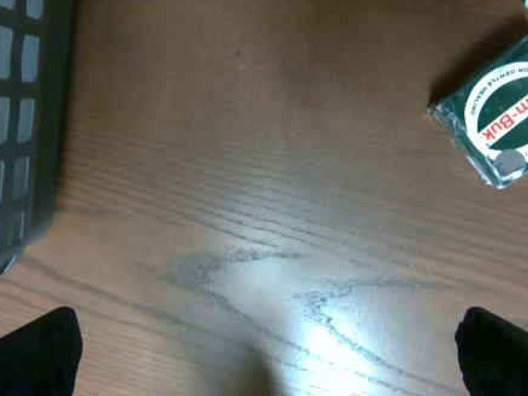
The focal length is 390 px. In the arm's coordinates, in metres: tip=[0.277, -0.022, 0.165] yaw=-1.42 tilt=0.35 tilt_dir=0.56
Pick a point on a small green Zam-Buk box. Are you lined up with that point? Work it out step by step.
Small green Zam-Buk box: pixel (520, 110)
Where the gripper would land: (300, 207)
Offset right in the image ≈ 0.123 m
Offset up in the image ≈ 0.063 m
Image right, in the arm's axes = (cos(yaw), sin(yaw)) = (cos(-1.42), sin(-1.42)) = (0.150, -0.989)
Image up, in the arm's axes = (-sin(yaw), cos(yaw)) = (0.989, 0.150)
Move = offset right * image right + offset up * image up = 0.123 * (0.150, -0.989) + 0.063 * (0.989, 0.150) = (0.081, -0.112) m
Goal = tip + move = (0.277, -0.022) + (0.081, -0.112) = (0.358, -0.134) m
Length of the move = sqrt(0.081^2 + (-0.112)^2) = 0.138 m
Lined up (within 0.02 m)? 0.138 >= 0.02, so no
